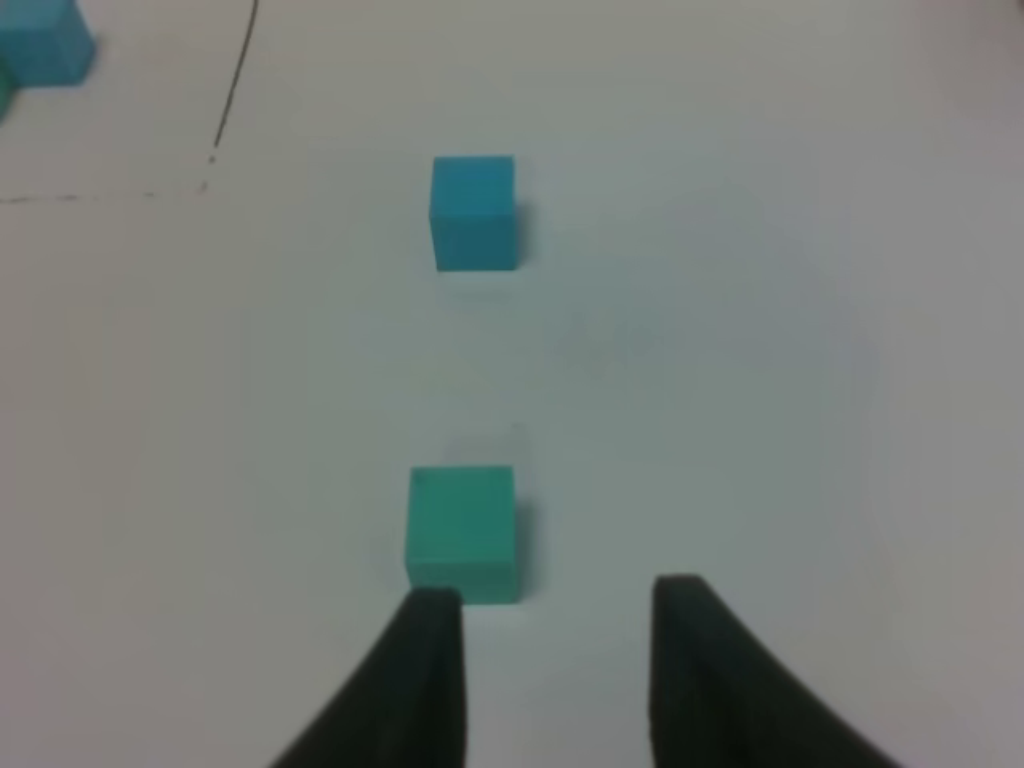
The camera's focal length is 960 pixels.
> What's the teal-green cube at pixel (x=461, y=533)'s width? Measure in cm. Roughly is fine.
4 cm
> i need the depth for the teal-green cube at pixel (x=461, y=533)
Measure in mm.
352 mm
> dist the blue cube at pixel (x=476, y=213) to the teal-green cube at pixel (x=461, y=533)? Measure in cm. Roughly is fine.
17 cm
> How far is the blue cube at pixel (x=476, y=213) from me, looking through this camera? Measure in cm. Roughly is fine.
45 cm
